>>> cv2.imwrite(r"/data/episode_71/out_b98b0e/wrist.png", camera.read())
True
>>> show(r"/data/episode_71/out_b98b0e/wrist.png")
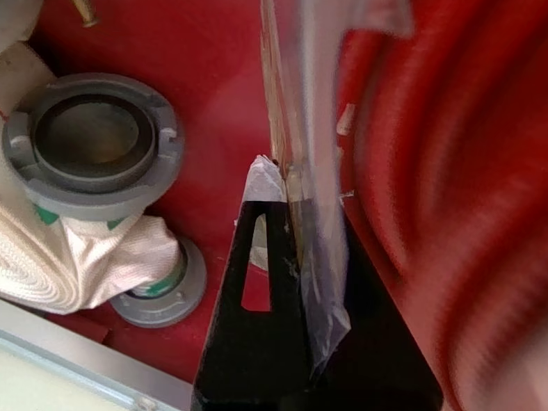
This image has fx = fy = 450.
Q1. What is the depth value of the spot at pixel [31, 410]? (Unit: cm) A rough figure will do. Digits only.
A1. 38

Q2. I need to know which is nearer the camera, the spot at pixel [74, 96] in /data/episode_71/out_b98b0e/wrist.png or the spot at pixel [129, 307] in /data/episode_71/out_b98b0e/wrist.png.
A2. spot at pixel [74, 96] in /data/episode_71/out_b98b0e/wrist.png

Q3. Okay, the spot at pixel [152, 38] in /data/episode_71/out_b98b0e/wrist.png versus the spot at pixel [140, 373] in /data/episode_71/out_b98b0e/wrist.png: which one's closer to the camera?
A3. spot at pixel [152, 38] in /data/episode_71/out_b98b0e/wrist.png

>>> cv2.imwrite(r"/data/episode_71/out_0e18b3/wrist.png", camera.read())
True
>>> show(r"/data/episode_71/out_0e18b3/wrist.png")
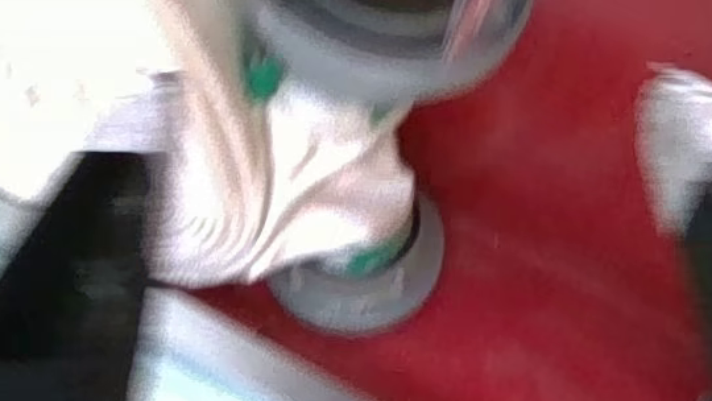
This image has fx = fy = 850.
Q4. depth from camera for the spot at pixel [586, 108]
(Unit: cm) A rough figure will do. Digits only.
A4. 38

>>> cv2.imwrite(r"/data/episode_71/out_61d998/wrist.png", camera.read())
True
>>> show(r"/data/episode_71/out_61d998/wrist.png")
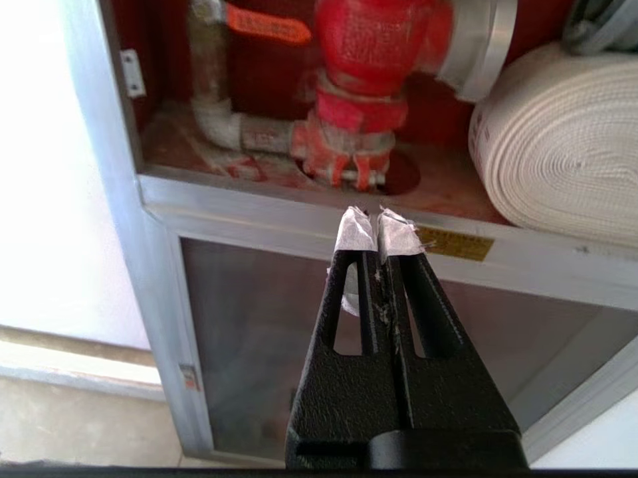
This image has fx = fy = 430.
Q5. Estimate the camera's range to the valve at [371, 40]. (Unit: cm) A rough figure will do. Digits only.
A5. 34

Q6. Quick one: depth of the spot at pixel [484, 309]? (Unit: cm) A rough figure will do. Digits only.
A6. 49

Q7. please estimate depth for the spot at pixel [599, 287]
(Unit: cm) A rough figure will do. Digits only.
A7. 44

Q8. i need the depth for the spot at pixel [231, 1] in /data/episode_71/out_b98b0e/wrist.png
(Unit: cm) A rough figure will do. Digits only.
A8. 24

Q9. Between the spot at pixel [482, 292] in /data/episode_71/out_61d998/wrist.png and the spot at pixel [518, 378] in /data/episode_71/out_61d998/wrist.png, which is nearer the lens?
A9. spot at pixel [482, 292] in /data/episode_71/out_61d998/wrist.png

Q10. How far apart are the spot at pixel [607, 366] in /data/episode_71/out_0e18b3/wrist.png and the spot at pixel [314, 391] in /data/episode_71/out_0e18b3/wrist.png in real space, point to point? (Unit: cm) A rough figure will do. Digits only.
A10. 17

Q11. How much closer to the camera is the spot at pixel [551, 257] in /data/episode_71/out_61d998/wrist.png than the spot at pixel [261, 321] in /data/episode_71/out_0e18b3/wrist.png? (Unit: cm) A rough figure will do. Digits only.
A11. 7

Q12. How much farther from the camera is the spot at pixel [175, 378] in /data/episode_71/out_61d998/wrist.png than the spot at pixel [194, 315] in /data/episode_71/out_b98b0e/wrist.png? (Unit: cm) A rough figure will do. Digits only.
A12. 23

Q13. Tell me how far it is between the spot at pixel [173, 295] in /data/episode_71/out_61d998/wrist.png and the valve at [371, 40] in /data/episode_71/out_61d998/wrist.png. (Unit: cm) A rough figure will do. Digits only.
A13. 38

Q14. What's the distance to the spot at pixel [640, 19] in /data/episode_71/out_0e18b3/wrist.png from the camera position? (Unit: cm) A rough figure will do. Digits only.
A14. 33

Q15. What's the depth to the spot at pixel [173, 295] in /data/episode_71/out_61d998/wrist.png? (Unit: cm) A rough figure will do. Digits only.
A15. 55

